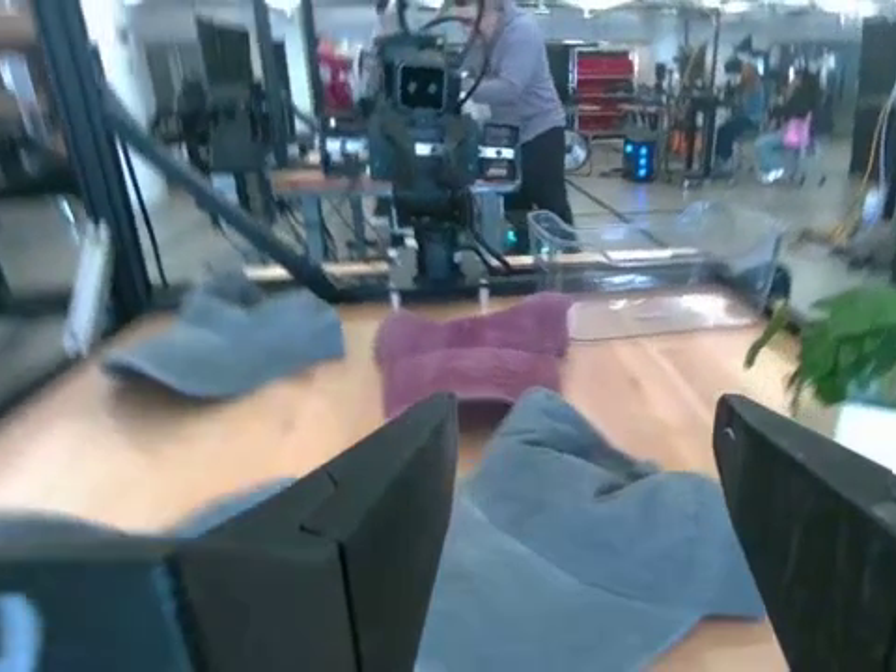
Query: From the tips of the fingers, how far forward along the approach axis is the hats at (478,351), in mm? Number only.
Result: 359
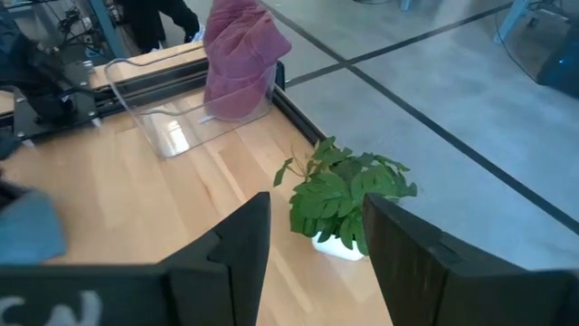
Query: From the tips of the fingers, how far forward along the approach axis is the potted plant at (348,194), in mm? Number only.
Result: 169
